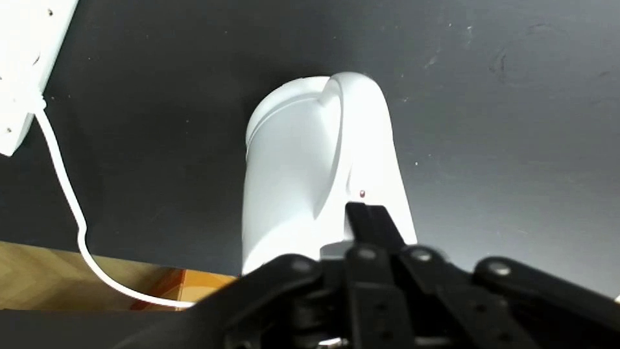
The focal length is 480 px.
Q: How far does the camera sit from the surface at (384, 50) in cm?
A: 41.1 centimetres
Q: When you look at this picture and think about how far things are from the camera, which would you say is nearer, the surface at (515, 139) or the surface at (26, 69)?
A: the surface at (26, 69)
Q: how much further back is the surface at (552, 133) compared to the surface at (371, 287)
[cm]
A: 37.1 centimetres
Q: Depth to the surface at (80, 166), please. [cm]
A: 46.6 centimetres
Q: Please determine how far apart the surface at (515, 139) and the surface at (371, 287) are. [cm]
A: 42.1 centimetres
